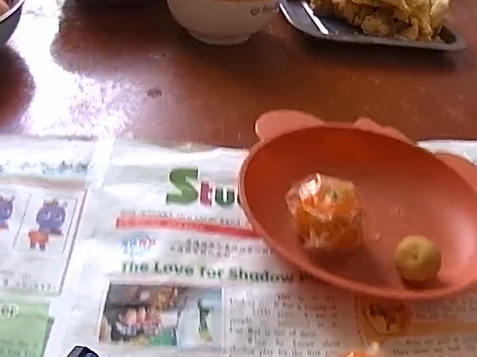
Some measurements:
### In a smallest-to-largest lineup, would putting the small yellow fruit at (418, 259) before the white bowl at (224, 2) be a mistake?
No

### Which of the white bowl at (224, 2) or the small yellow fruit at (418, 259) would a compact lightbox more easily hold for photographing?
The small yellow fruit

